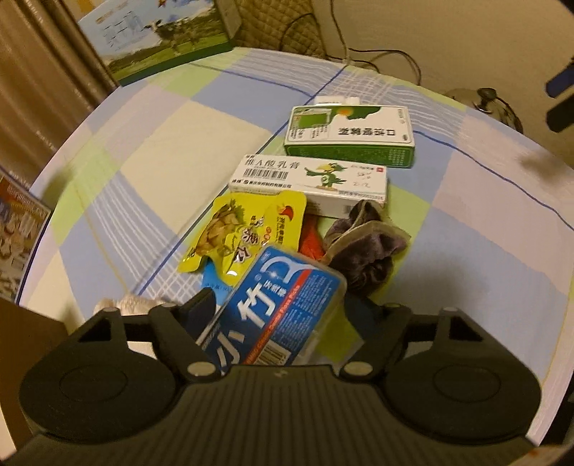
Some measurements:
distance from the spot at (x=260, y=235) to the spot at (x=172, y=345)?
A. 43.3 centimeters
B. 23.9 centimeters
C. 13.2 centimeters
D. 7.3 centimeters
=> C
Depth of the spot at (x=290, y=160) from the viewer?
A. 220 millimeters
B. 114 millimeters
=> A
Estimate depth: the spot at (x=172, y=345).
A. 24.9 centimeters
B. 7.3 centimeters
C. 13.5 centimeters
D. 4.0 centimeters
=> B
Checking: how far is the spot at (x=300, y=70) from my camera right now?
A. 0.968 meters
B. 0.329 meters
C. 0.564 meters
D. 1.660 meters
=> B
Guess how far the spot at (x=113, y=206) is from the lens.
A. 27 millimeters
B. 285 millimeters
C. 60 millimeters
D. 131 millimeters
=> B
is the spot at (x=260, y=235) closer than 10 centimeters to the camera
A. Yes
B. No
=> B
